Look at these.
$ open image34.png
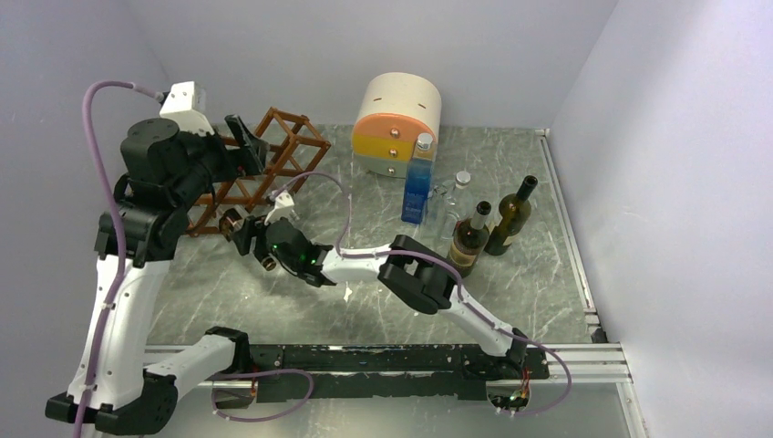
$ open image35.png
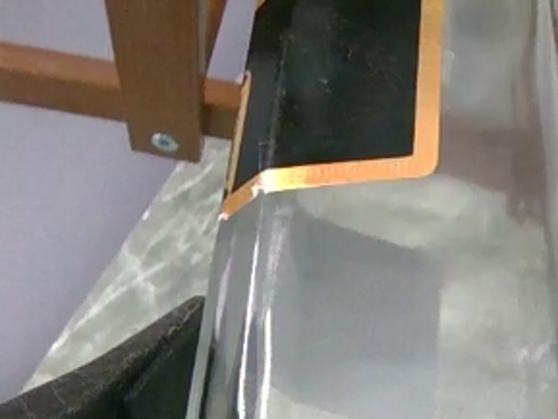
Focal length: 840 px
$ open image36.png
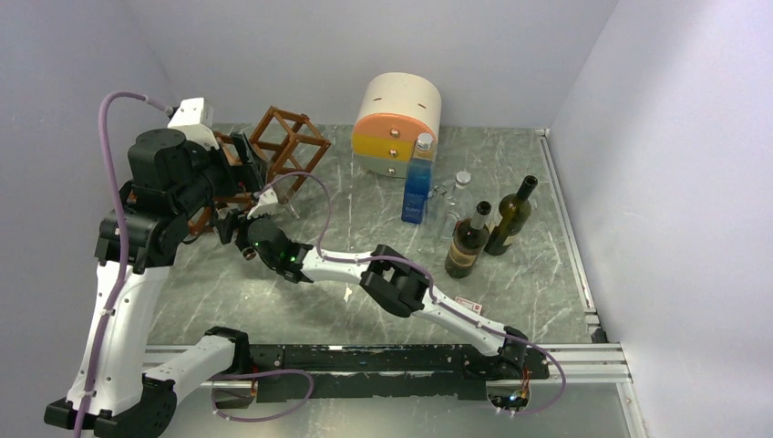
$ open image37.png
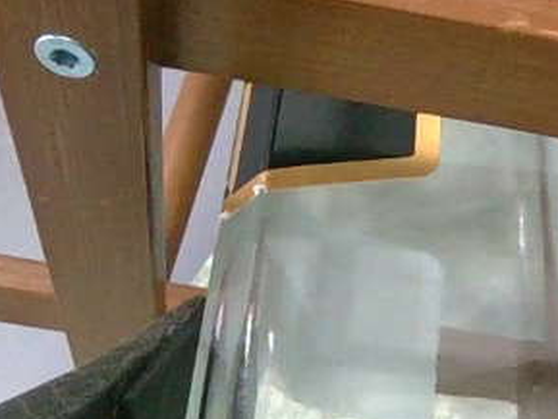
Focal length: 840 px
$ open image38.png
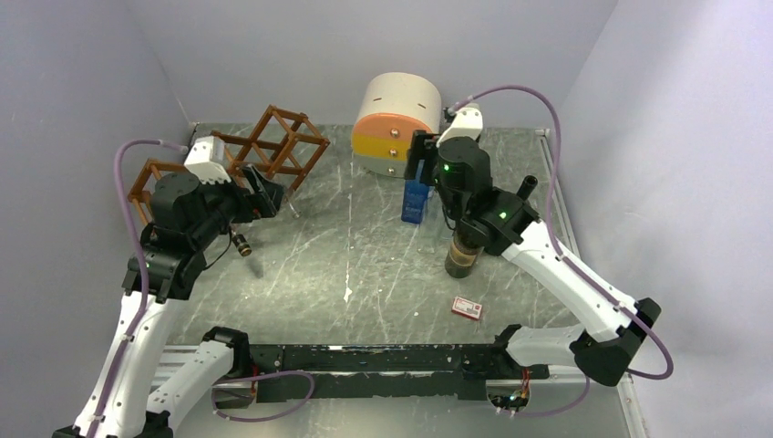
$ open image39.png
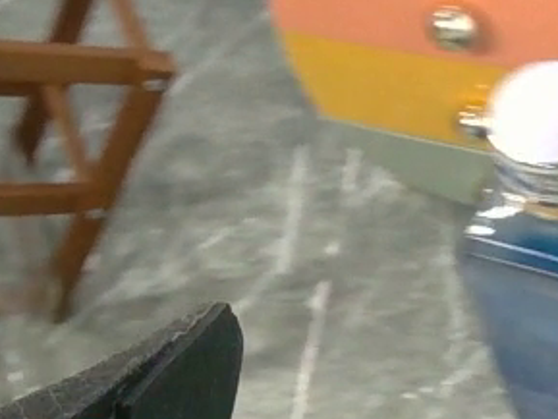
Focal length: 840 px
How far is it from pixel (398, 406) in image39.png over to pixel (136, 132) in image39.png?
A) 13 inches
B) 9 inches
B) 9 inches
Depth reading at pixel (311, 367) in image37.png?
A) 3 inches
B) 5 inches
B) 5 inches
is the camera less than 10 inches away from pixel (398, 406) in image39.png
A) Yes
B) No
B) No
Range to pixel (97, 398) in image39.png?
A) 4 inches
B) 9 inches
A) 4 inches
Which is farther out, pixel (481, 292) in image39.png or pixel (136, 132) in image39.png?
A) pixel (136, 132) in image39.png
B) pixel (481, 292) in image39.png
A) pixel (136, 132) in image39.png
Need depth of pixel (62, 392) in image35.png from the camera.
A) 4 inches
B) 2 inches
A) 4 inches
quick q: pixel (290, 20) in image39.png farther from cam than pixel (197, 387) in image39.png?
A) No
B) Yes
B) Yes
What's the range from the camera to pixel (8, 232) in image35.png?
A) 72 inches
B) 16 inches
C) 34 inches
B) 16 inches
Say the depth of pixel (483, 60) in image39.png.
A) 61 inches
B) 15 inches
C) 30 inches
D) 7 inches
B) 15 inches
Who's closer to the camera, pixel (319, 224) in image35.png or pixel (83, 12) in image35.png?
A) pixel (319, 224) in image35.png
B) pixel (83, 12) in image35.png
A) pixel (319, 224) in image35.png
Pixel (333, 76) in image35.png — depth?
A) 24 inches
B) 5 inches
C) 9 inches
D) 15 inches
B) 5 inches
